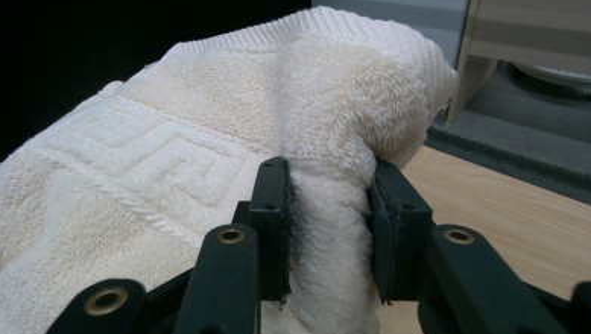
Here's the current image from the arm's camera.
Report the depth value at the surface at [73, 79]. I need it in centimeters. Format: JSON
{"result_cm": 81.9}
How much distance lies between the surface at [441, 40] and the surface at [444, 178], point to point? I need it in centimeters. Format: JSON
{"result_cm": 102.4}
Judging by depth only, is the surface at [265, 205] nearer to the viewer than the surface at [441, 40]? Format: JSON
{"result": true}
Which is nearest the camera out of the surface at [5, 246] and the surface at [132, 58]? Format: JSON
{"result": "surface at [5, 246]"}
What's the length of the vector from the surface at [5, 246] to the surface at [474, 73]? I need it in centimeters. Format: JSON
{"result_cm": 163.7}
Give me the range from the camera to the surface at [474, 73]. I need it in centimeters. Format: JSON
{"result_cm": 142.4}
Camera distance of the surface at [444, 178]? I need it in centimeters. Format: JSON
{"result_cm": 42.6}
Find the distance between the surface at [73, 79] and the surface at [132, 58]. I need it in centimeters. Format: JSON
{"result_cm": 15.9}
